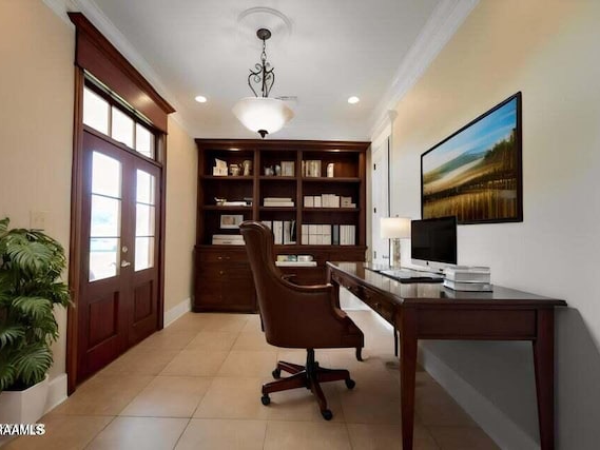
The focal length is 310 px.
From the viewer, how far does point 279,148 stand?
448cm

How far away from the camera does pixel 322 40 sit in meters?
2.48

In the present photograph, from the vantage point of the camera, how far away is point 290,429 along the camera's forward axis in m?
1.73

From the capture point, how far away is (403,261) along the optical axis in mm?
3093

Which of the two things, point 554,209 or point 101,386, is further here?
point 101,386

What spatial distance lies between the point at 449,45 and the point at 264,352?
9.32ft

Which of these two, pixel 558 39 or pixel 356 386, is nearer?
pixel 558 39

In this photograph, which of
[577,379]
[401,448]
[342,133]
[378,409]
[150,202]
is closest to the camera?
[577,379]

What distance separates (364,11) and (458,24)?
62 cm

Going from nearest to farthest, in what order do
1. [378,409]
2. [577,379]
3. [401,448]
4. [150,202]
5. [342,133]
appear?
[577,379] → [401,448] → [378,409] → [150,202] → [342,133]

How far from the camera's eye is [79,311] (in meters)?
2.19

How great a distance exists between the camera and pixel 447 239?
1761mm

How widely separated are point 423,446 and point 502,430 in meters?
0.41

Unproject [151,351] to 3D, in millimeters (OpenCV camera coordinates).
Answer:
(-1367, 1160, 2836)

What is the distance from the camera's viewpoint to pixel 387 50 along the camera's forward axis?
104 inches

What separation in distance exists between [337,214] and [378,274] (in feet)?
8.63

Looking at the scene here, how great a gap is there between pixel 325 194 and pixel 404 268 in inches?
85.9

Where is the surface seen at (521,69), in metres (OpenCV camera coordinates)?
(1.06, -0.75, 1.54)

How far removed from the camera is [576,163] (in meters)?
1.25

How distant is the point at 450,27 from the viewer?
217cm

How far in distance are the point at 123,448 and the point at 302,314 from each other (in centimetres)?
112

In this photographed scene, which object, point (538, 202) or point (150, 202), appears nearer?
point (538, 202)

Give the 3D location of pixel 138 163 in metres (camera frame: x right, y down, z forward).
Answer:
(-1.58, -0.60, 3.01)
